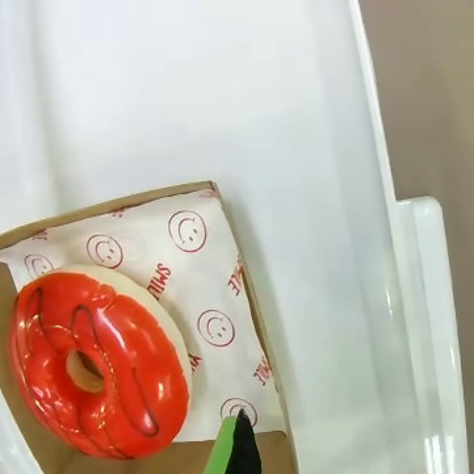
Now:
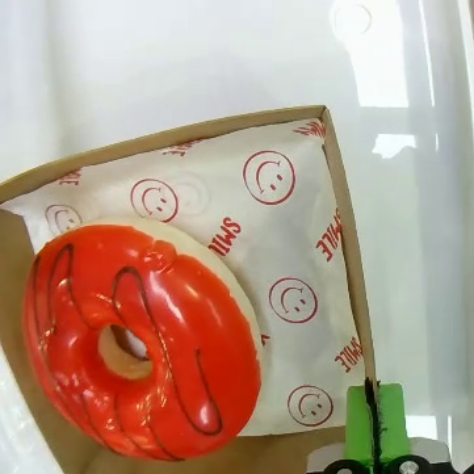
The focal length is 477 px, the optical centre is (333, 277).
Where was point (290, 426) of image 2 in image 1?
hidden
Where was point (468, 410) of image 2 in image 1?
[411, 416]
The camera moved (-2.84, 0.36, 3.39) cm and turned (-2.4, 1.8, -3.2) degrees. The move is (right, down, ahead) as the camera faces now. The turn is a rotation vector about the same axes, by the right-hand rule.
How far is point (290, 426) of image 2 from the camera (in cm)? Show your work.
In image 1: hidden, so can't triangulate
Estimated depth ≈ 18.3 cm
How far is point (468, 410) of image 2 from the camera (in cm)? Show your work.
In image 1: (411, 416)
Lens distortion: too large to triangulate
Estimated depth ≈ 18.2 cm
